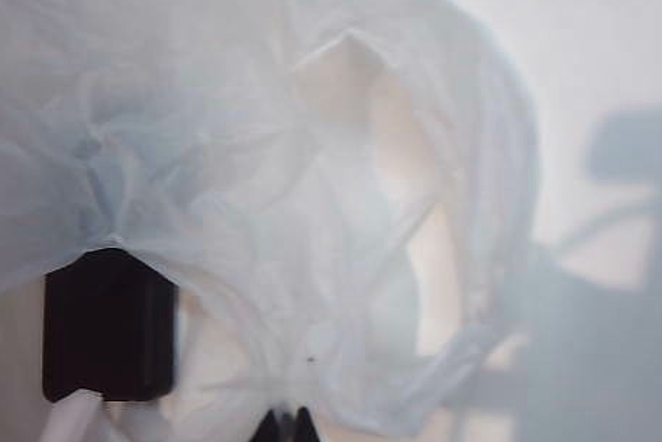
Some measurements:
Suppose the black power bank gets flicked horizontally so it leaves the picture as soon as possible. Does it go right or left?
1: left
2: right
1
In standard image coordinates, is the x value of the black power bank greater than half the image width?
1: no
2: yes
1
